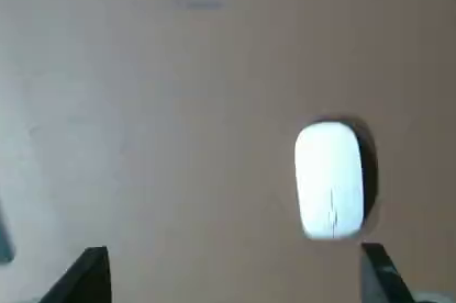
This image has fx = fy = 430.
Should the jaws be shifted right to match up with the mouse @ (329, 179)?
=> yes
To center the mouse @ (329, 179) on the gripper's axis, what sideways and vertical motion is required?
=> 0.068 m right and 0.043 m down
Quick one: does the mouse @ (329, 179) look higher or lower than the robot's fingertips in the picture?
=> higher
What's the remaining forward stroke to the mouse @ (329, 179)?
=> 0.223 m
